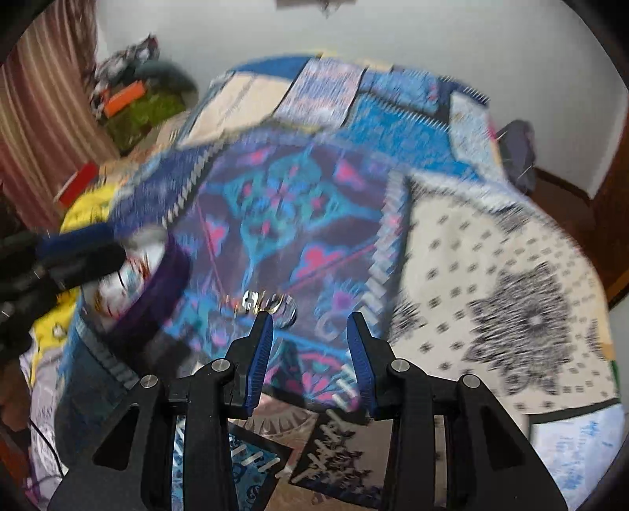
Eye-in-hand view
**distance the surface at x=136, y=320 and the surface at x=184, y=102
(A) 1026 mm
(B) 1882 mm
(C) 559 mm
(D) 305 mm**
B

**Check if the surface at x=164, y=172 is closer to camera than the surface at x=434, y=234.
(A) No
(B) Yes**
A

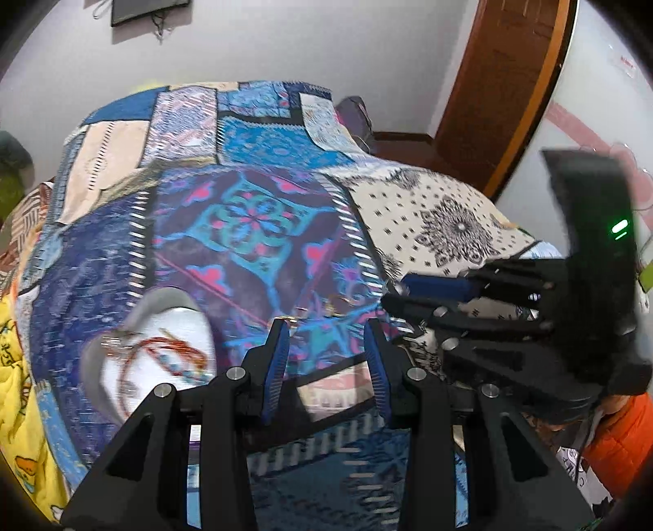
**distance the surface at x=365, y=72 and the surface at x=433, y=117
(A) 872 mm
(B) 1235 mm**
A

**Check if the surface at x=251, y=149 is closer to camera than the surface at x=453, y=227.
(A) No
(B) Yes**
A

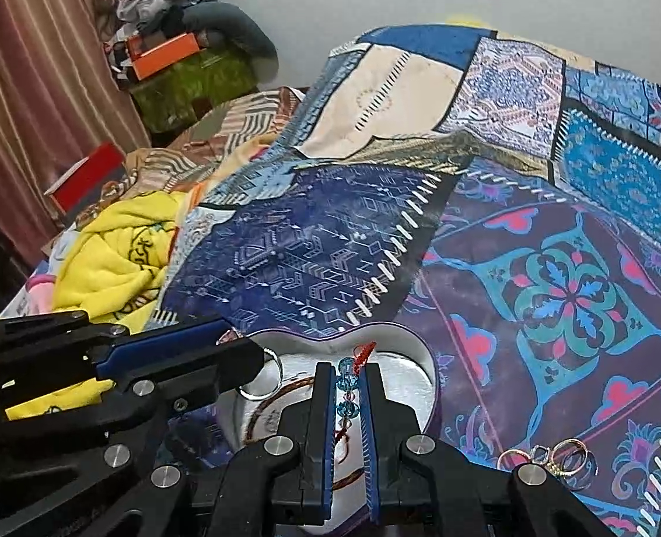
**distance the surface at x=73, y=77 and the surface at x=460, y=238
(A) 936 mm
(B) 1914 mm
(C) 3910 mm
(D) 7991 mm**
B

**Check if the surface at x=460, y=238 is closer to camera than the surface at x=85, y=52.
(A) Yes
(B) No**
A

